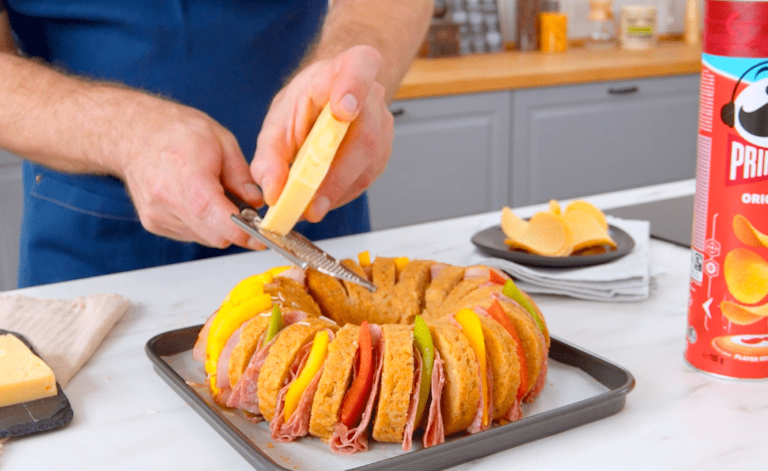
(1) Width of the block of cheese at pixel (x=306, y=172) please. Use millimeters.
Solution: Best guess: 27 mm.
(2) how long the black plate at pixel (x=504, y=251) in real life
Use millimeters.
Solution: Estimated 160 mm.
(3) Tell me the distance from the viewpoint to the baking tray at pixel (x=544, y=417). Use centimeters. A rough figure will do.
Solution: The depth is 90 cm.
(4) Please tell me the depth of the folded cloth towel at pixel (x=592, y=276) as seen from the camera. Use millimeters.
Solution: The depth is 1192 mm.
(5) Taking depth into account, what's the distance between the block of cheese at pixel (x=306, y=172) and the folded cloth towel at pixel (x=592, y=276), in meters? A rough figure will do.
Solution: Roughly 0.34 m in a straight line.
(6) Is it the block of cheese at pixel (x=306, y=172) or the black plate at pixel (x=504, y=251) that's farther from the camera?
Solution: The black plate is more distant.
